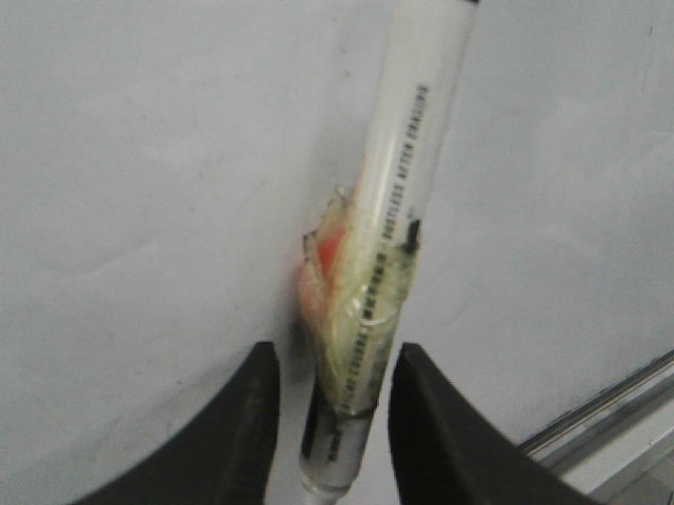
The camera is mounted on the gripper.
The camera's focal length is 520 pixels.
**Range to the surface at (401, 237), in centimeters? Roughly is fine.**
It's roughly 10 cm from the lens.

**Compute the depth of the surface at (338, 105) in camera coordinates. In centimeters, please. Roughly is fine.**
About 11 cm.

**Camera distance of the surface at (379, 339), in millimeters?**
It's about 103 mm away.

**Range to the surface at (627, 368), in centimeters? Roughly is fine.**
It's roughly 22 cm from the lens.

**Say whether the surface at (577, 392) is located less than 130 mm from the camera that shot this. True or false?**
False.

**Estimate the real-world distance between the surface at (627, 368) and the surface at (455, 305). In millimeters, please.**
I get 119 mm.

